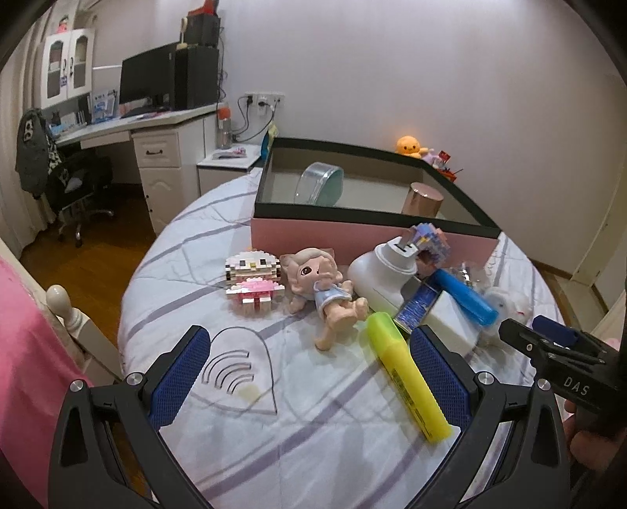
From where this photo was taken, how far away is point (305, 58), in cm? The estimated depth of point (305, 58) from the camera is 101.1 centimetres.
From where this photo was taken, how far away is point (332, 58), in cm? The estimated depth of point (332, 58) from the camera is 99.4 centimetres.
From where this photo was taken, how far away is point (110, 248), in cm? The estimated depth of point (110, 248) from the camera is 115.2 centimetres.
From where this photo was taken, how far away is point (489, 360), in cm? The estimated depth of point (489, 360) from the camera is 15.0 centimetres.
